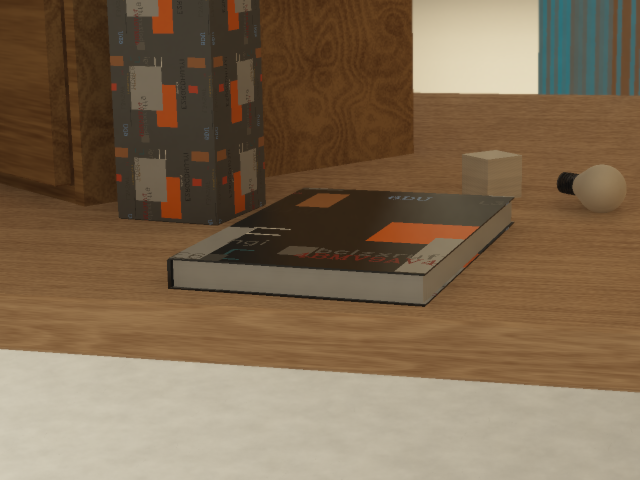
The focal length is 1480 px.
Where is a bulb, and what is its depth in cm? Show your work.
Pixel: (595, 187)
Edges: (592, 166), (592, 210)
Size in the image = 210 - 166 = 44 px
Physical size ≈ 2.7 cm
Distance from the camera = focal length * physical size / size in the image = 1480 * 2.7 / 44 = 90.8 cm
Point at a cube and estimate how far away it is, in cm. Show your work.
Pixel: (492, 174)
Edges: (462, 173), (521, 173)
Size in the image = 521 - 462 = 59 px
Physical size ≈ 3.9 cm
Distance from the camera = focal length * physical size / size in the image = 1480 * 3.9 / 59 = 97.8 cm
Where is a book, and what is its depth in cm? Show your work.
Pixel: (346, 246)
Edges: (202, 240), (482, 252)
Size in the image = sqrt((482 - 202)^2 + (252 - 240)^2) = 280 px
Physical size ≈ 15.5 cm
Distance from the camera = focal length * physical size / size in the image = 1480 * 15.5 / 280 = 81.9 cm
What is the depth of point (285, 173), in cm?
108.2
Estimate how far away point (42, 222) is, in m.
0.932
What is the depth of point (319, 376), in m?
2.889
